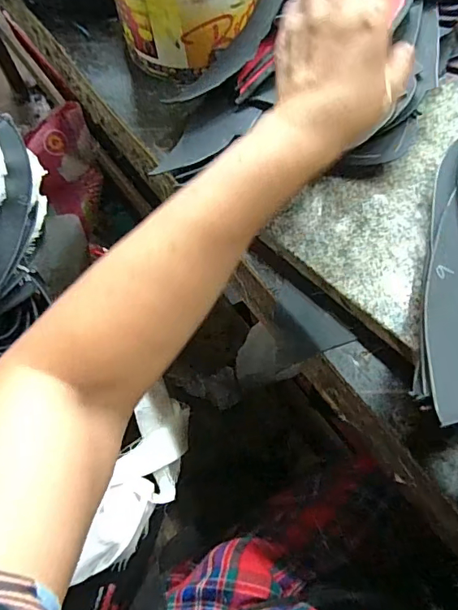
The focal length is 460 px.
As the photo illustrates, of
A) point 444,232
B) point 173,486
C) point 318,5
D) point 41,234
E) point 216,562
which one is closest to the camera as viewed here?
point 318,5

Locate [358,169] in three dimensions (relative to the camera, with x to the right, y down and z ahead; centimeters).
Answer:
(11.4, -11.7, 39.5)

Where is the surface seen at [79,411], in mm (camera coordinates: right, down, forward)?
(-75, 55, 236)

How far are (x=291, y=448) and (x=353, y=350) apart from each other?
68.5 centimetres

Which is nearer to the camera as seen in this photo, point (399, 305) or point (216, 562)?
point (399, 305)

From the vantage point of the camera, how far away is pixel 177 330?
0.282 meters

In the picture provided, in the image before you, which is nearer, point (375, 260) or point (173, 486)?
point (375, 260)

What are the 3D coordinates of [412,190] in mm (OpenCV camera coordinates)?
(158, -97, 386)

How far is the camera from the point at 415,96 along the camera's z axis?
39.2cm

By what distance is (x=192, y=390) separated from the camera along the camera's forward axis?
3.552 ft

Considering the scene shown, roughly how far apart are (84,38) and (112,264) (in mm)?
401

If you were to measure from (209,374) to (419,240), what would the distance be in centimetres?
80.5

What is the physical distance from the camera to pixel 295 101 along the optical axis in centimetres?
29.3

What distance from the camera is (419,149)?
1.332ft

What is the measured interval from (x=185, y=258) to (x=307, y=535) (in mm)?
330

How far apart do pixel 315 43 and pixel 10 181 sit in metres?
0.373

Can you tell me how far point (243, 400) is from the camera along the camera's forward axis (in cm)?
103.8

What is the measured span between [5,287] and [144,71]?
282mm

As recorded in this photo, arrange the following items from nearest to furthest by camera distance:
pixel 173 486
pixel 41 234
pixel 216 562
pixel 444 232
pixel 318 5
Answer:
pixel 318 5
pixel 444 232
pixel 216 562
pixel 173 486
pixel 41 234

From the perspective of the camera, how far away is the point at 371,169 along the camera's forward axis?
395 millimetres

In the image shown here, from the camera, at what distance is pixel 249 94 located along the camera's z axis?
418 millimetres

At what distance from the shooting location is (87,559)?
0.393 metres

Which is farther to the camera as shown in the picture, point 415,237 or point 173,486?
point 173,486
